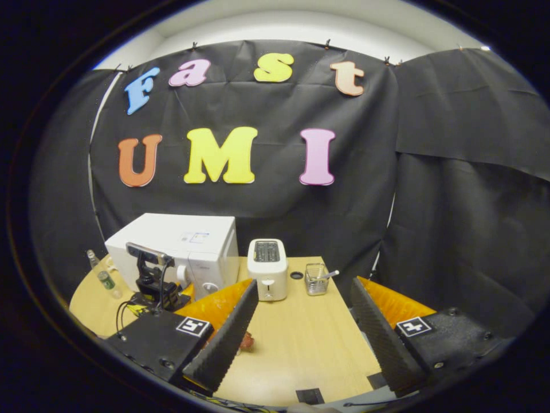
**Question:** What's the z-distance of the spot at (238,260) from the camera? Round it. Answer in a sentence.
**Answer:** The estimated depth of the spot at (238,260) from the camera is 76 cm.

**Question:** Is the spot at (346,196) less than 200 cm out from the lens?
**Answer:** Yes.

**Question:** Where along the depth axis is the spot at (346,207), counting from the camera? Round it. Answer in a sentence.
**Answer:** Seen from the camera, the spot at (346,207) lies at a depth of 89 cm.

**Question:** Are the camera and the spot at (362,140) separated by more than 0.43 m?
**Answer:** Yes.

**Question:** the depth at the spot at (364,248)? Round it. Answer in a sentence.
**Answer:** The spot at (364,248) lies at roughly 94 cm from the camera.

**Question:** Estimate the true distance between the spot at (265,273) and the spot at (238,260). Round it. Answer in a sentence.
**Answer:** In the real scene, the spot at (265,273) and the spot at (238,260) are separated by 28 cm, point to point.

